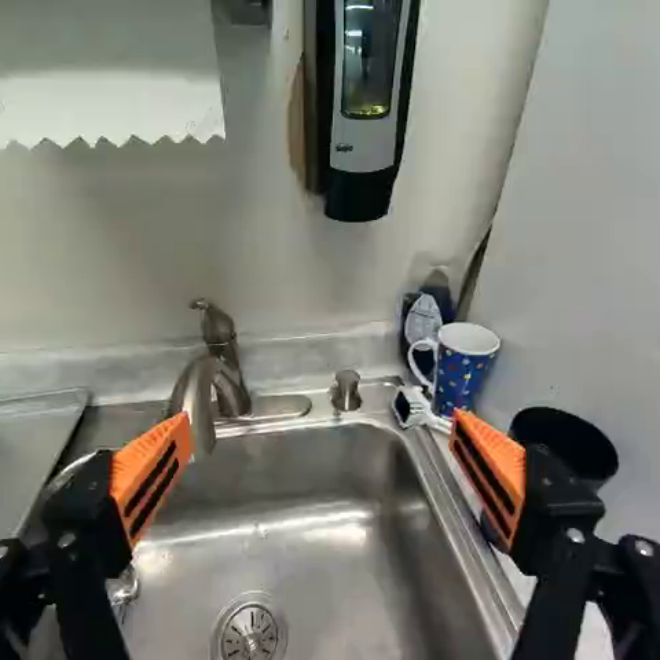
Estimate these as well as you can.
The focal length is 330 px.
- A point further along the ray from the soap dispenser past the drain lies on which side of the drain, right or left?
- Left.
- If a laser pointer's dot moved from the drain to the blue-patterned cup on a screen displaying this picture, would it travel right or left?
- Right.
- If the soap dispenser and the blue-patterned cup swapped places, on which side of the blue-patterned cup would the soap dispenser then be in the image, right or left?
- Right.
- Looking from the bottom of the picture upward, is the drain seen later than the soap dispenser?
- No.
